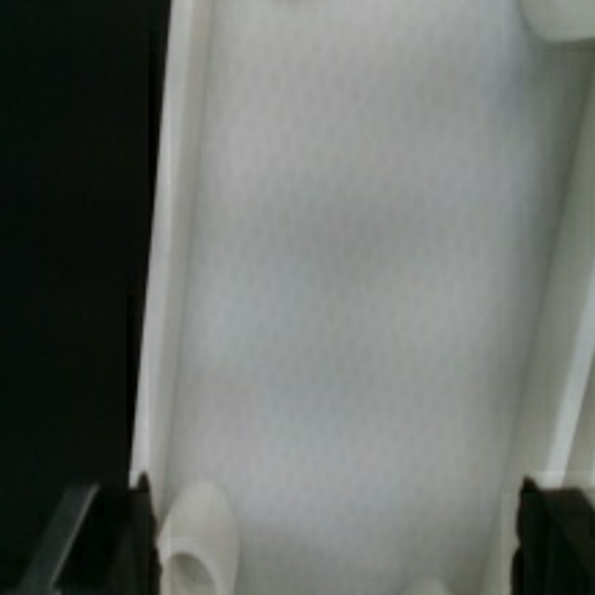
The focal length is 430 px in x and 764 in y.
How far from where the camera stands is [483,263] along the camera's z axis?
171 mm

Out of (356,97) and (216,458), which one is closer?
(356,97)

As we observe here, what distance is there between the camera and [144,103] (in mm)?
172

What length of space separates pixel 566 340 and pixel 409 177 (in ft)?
0.209

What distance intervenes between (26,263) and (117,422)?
5.2 cm

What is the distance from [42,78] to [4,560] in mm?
126

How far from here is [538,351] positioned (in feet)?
0.556

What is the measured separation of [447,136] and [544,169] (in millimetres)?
37

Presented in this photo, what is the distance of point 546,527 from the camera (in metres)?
0.078

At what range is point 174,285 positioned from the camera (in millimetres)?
165

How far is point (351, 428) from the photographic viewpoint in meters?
0.185

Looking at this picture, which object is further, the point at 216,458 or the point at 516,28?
the point at 216,458

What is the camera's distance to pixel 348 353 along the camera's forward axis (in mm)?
180

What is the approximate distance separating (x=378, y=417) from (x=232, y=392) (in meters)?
0.062

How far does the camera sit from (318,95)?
0.166 meters

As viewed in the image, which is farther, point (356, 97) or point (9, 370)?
point (9, 370)

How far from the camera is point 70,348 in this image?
0.616 feet

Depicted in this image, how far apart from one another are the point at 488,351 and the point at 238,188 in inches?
4.25

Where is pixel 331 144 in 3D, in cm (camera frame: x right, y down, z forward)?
(1.3, -3.3, 16.8)

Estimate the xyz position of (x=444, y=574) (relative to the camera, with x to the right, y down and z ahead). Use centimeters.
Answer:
(6.5, 6.9, 19.2)

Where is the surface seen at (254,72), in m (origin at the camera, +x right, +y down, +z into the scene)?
(-0.016, -0.048, 0.166)
